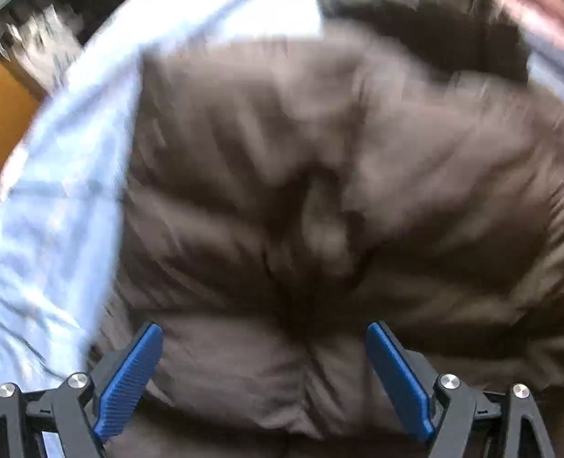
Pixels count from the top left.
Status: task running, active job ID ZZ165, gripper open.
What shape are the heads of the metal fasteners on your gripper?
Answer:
Round
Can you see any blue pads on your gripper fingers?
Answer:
Yes, there are blue pads on your gripper fingers.
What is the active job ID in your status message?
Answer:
The active job ID is ZZ165.
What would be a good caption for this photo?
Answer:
A robot gripper hovers over a crumpled, shiny brown puffer garment lying on light blue fabric.
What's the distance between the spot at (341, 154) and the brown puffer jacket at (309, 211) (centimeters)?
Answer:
roughly 4.1 cm
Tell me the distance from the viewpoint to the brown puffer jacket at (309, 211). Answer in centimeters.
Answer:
roughly 16.5 cm
